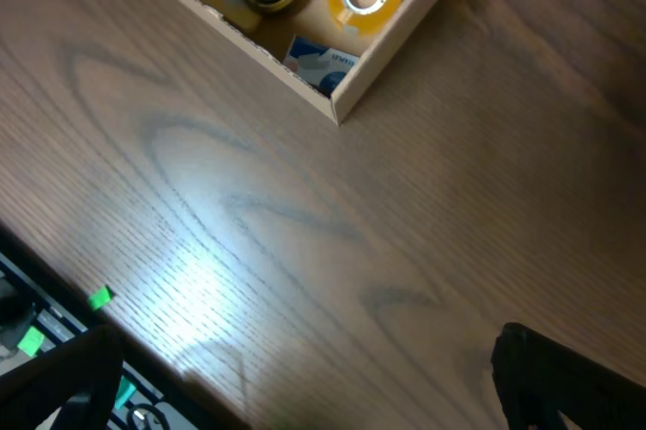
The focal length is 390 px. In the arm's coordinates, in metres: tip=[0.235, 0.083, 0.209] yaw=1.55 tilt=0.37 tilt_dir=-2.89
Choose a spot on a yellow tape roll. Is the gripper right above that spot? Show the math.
Yellow tape roll: pixel (361, 22)
Going straight down, the gripper lands at: (330, 236)
Offset right in the picture ~ 0.022 m
Offset up in the picture ~ 0.159 m
Picture right, in the arm's axes = (cos(yaw), sin(yaw)) = (cos(1.55), sin(1.55)) = (0.021, 1.000)
Picture up, in the arm's axes = (-sin(yaw), cos(yaw)) = (-1.000, 0.021)
Move = offset right * picture right + offset up * picture up = 0.022 * (0.021, 1.000) + 0.159 * (-1.000, 0.021) = (-0.159, 0.025) m
Target = tip + move = (0.235, 0.083) + (-0.159, 0.025) = (0.076, 0.108) m
Distance to move = sqrt((-0.159)**2 + 0.025**2) = 0.161 m
Lined up (within 0.02 m)? 0.161 >= 0.02, so no
